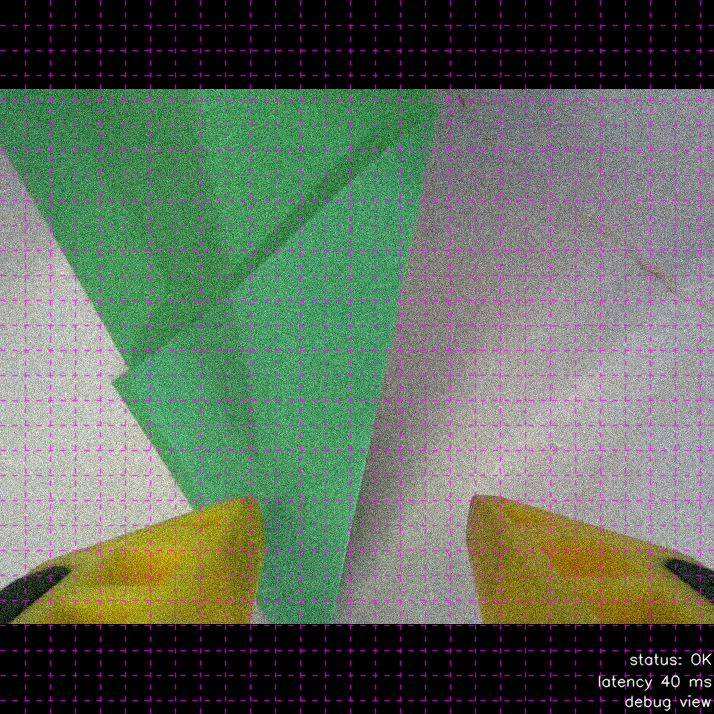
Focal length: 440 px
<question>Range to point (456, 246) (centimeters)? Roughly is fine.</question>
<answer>13 cm</answer>
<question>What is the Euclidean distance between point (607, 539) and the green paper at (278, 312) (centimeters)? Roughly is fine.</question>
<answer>9 cm</answer>
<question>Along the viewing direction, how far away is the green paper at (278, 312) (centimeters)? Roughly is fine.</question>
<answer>12 cm</answer>
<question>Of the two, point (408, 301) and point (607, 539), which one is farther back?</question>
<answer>point (408, 301)</answer>
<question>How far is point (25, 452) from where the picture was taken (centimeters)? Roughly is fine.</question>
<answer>12 cm</answer>
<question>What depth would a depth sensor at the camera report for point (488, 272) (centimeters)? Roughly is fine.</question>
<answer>13 cm</answer>
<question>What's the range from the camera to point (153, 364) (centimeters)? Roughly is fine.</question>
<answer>12 cm</answer>
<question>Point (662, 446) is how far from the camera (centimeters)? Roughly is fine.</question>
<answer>13 cm</answer>
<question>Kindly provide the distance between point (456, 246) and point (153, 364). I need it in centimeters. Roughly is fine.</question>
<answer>9 cm</answer>
